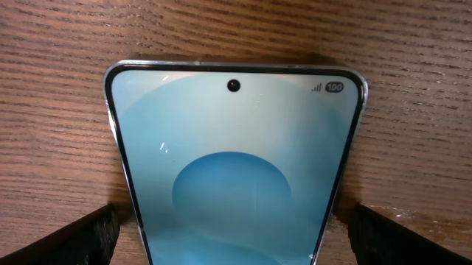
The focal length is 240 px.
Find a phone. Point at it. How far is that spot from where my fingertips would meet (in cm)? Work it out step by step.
Where the fingertips would meet: at (233, 217), depth ~ 9.5 cm
Phone: at (234, 131), depth ~ 7.0 cm
Ahead = object depth - fingertip depth = 7.0 - 9.5 = -2.5 cm
Right of the fingertips ~ 0.1 cm
Down from the fingertips ~ -3.4 cm
Total distance = sqrt(ahead**2 + right**2 + down**2) = sqrt((-2.5)**2 + 0.1**2 + (-3.4)**2) = 4.2 cm
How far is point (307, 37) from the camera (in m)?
0.065
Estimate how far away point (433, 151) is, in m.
0.082
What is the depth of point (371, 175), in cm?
8.7
